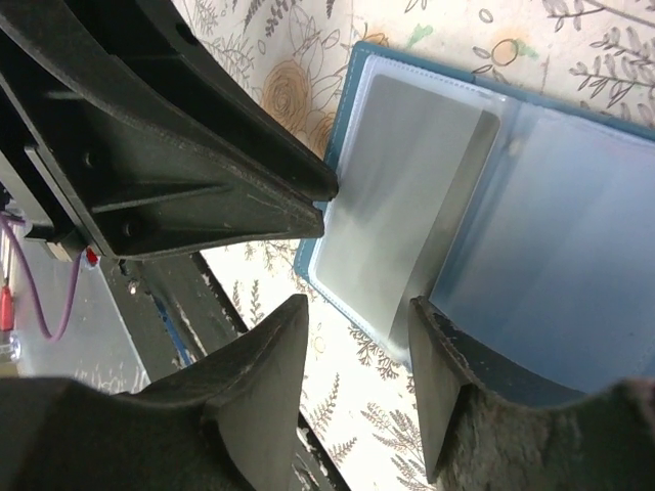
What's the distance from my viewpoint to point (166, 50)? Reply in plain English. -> 159 mm.
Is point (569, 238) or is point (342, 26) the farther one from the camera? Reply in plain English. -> The more distant is point (342, 26).
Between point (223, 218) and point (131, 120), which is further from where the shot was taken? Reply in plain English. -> Point (223, 218), by depth.
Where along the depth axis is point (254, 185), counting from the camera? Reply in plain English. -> Approximately 151 mm.
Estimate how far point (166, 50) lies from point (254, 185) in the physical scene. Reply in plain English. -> I'd say 58 mm.
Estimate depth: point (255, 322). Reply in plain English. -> Estimated at 243 mm.
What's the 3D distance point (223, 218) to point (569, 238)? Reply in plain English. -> The distance is about 116 mm.
